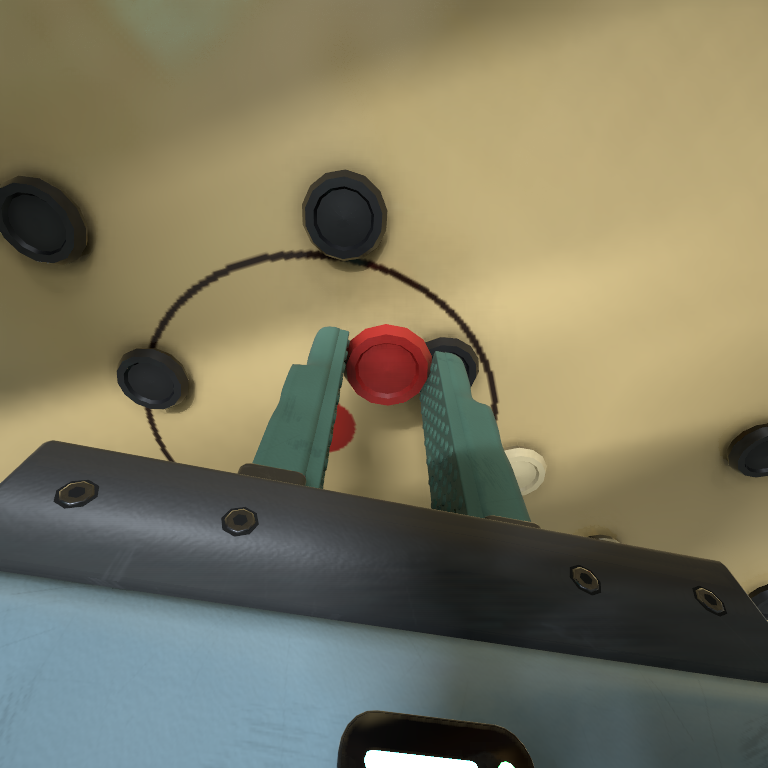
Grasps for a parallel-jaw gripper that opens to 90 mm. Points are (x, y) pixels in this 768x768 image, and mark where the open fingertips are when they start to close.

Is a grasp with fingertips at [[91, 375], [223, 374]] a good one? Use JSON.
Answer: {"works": true}

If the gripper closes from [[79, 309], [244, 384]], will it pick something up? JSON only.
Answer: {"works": false, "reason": "slips"}

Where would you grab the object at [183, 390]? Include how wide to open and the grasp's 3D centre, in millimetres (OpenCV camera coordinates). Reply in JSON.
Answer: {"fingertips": [[102, 335], [206, 410]], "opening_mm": 53, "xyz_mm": [-103, -4, 194]}

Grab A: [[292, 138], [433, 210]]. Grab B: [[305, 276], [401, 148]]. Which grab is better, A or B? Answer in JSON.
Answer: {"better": "B", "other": "slips"}

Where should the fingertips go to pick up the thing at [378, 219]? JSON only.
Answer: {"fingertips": [[278, 173], [409, 250]]}

